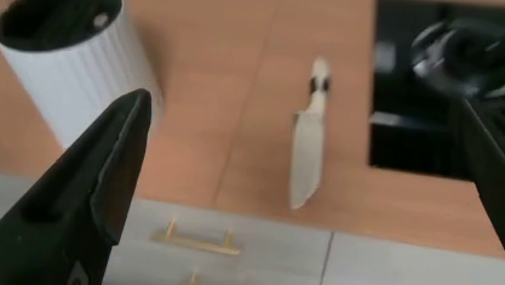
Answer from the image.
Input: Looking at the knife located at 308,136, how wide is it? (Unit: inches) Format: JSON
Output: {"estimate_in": 1.6}
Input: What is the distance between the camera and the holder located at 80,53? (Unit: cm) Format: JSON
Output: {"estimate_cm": 40.1}
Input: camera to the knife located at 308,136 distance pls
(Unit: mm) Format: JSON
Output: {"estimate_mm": 538}
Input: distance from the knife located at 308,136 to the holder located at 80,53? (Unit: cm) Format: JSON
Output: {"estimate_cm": 29.4}
